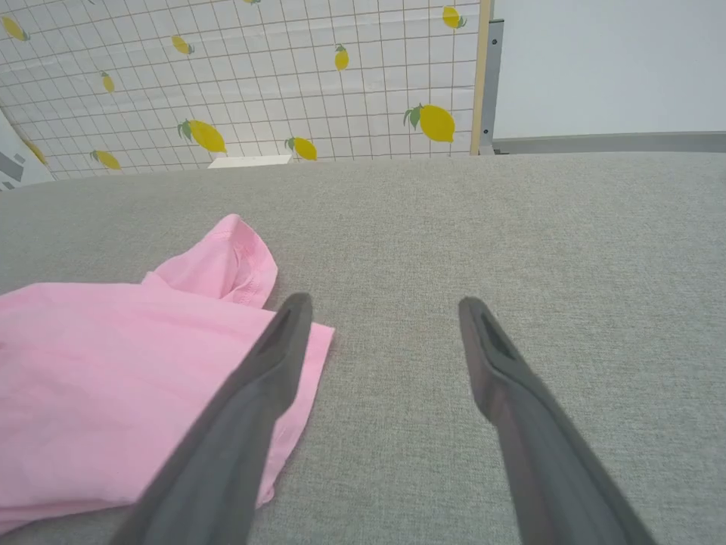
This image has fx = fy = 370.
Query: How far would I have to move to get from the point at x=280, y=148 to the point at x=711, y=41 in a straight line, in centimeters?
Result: about 93.8 cm
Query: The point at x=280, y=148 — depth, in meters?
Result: about 0.864 m
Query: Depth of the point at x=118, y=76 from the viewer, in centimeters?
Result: about 79.8 cm
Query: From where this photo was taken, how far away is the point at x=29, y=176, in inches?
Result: about 40.3 in
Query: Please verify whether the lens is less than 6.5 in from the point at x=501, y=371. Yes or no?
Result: yes
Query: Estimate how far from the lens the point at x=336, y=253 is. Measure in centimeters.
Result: about 29.2 cm
